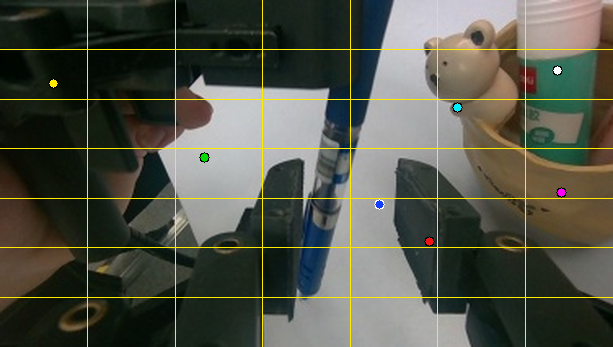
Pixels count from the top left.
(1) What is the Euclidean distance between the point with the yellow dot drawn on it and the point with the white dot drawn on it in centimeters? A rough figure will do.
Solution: 15 centimeters
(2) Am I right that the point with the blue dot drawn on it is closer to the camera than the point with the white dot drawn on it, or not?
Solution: no
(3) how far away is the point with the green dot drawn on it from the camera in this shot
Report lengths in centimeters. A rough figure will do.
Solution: 38 centimeters
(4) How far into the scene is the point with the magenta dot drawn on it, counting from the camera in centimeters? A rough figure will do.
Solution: 12 centimeters
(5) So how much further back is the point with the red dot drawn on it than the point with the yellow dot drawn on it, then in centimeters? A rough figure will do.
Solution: 3 centimeters
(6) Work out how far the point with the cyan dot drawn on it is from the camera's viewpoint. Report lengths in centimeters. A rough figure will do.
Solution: 14 centimeters
